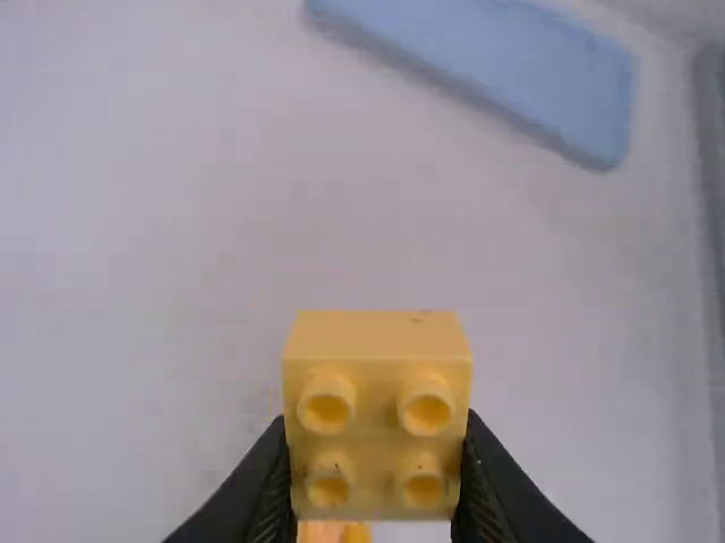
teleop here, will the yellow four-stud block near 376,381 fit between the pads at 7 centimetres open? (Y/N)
Y.
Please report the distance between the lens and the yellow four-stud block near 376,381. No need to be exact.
Approximately 8 centimetres.
